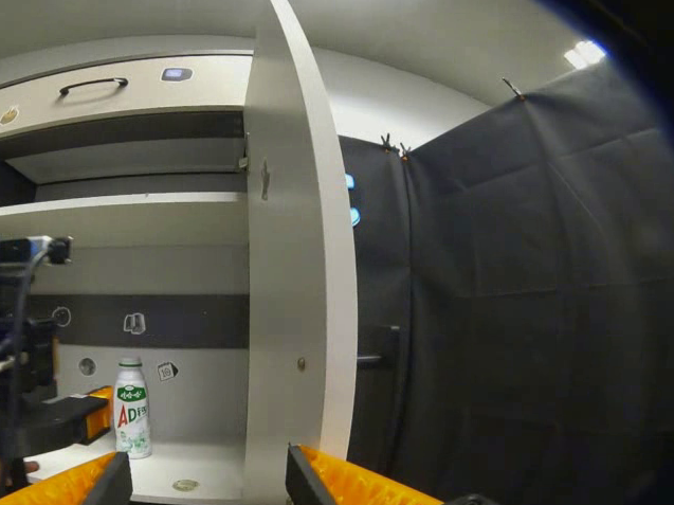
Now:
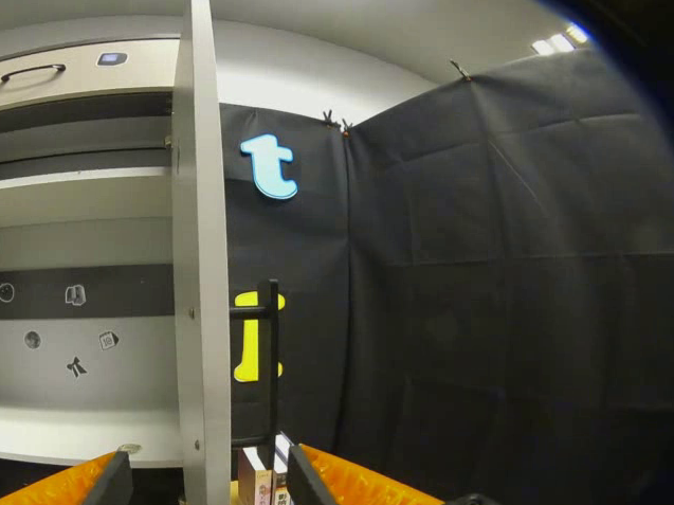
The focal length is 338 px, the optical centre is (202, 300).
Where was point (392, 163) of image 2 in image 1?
[453, 189]
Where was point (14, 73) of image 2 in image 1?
[73, 86]
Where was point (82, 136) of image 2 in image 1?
[145, 157]
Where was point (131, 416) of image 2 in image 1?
[189, 451]
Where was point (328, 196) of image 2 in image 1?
[390, 225]
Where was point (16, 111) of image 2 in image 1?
[77, 127]
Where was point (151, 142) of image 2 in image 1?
[217, 166]
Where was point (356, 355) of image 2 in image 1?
[415, 389]
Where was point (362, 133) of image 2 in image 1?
[422, 158]
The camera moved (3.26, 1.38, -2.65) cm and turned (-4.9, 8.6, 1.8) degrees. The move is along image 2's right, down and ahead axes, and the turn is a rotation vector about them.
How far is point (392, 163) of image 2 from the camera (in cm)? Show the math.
In image 1: (453, 189)
Lens distortion: too large to triangulate
Depth ≈ 88.2 cm
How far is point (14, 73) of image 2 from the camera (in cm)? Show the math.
In image 1: (73, 86)
Lens distortion: too large to triangulate
Depth ≈ 37.1 cm
